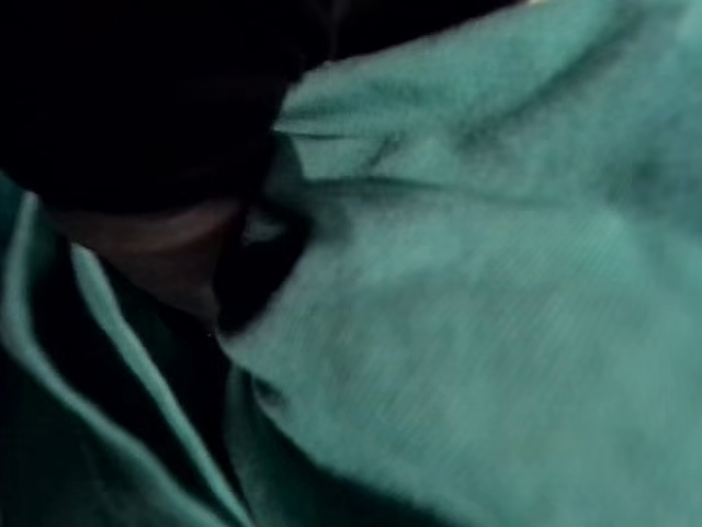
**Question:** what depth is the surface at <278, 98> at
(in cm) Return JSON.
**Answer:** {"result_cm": 7}

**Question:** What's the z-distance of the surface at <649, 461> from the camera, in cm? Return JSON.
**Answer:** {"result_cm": 9}

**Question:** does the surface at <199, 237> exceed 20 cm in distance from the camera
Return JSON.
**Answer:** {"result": false}

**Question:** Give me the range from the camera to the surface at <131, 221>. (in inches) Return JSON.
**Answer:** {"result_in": 3}

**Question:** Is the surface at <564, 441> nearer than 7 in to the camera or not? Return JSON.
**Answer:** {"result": true}

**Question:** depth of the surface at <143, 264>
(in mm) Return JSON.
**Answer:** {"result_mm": 96}

